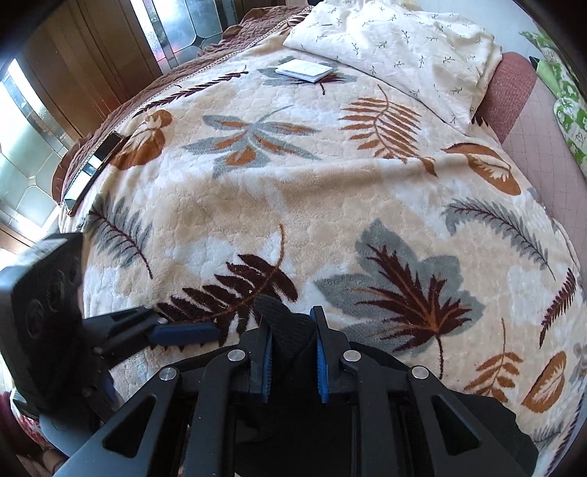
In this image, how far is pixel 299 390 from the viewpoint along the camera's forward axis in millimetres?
91

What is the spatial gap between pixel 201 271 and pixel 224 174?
91 mm

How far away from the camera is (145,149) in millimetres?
236

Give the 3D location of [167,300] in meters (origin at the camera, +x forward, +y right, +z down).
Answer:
(0.177, -0.110, 0.042)

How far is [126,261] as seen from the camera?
0.19 m

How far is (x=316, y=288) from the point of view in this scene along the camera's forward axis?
18.3 centimetres

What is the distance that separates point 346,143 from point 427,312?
0.654 feet

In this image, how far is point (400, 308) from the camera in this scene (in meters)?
0.17

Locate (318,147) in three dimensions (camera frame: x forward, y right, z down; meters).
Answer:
(0.231, 0.032, -0.118)

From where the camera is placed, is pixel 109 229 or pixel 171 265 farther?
pixel 109 229

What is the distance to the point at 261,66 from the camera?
0.30 metres

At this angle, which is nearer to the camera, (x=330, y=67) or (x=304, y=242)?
(x=304, y=242)

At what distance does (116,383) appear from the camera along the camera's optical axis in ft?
0.51

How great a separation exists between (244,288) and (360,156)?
0.18 metres

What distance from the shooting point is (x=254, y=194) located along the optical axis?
0.654ft

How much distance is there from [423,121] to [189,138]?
33.4cm

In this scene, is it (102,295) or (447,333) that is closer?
(447,333)

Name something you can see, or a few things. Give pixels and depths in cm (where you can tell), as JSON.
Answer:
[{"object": "white pillow", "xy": [396, 48]}, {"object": "small booklet", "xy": [305, 70], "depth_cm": 28.4}, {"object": "black pants", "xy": [286, 327], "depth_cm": 10.2}]
